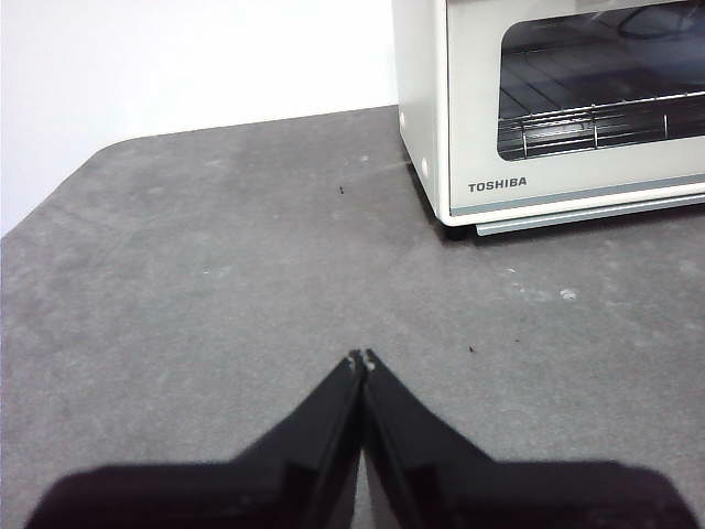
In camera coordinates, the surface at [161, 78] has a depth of 27.5 inches.
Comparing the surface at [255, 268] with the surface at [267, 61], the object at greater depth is the surface at [267, 61].
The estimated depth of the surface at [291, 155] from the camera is 24.2 inches.
